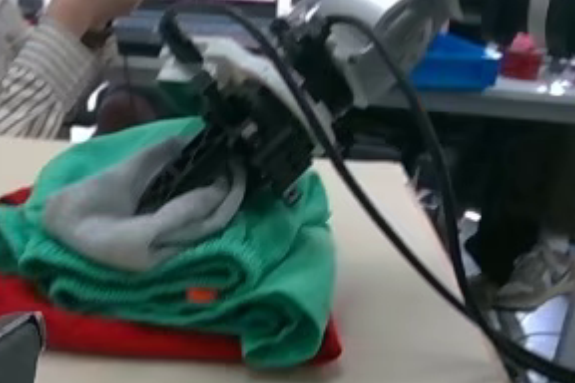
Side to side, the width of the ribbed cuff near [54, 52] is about 0.084 meters.
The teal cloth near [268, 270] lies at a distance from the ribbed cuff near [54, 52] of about 0.561 meters.
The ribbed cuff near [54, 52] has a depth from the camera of 0.868 meters.
